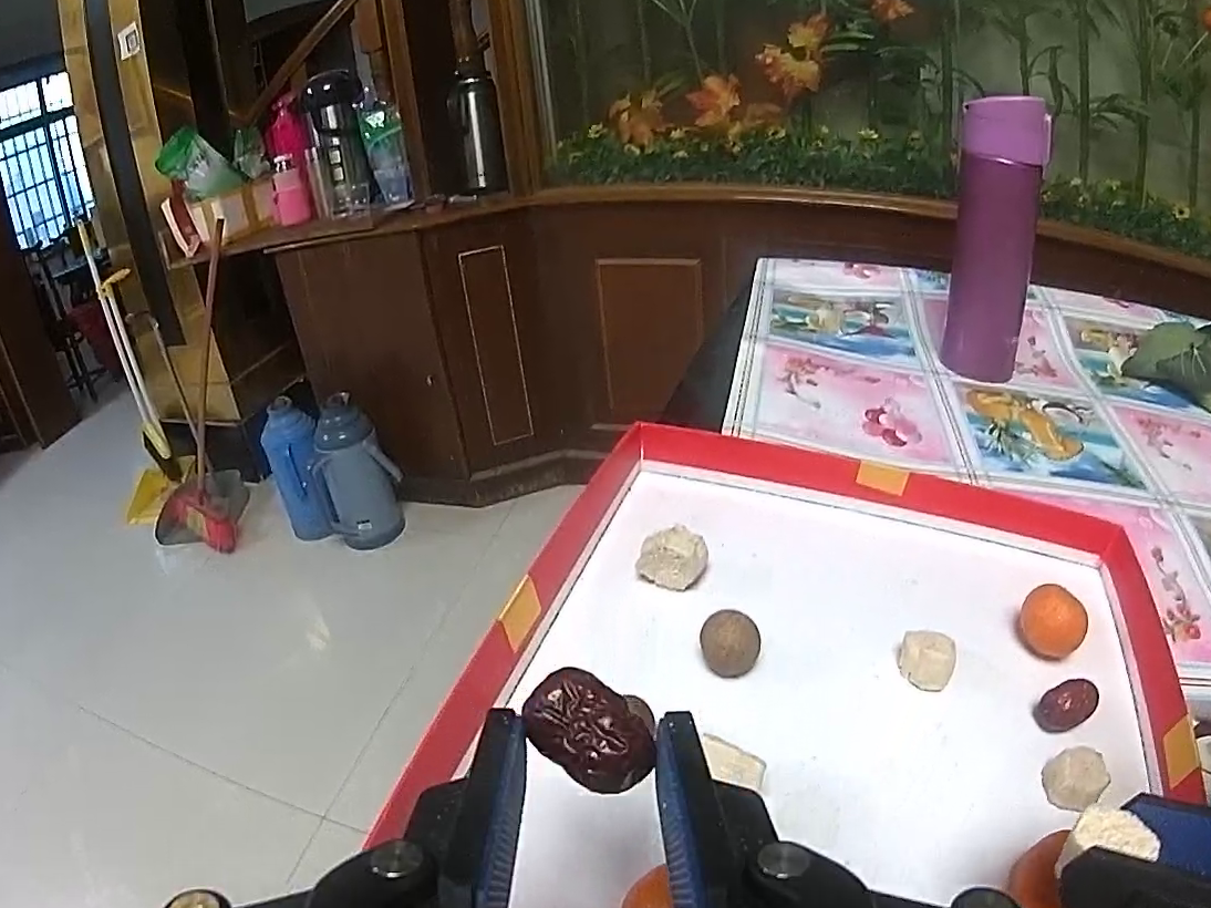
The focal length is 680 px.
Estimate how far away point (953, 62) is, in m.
0.948
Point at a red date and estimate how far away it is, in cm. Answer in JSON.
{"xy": [587, 730], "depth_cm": 11.8}
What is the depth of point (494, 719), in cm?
11.5
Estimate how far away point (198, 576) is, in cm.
161.4
